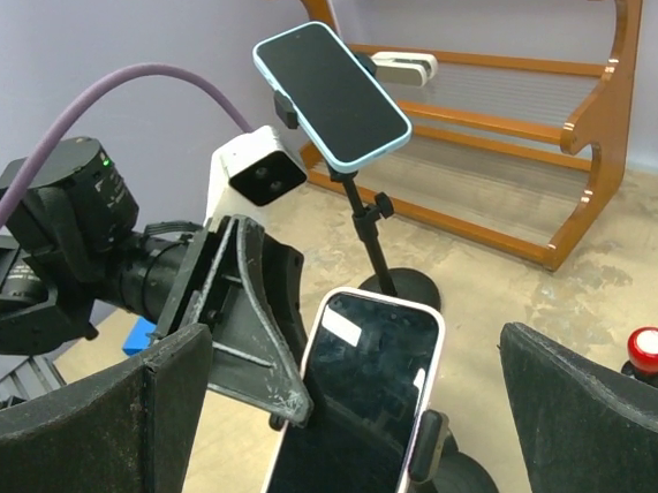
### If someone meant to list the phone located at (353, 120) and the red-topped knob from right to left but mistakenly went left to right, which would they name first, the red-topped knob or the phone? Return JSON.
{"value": "the phone"}

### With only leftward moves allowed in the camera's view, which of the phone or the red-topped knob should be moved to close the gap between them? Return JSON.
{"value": "the red-topped knob"}

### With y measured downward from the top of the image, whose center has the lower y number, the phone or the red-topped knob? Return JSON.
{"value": "the phone"}

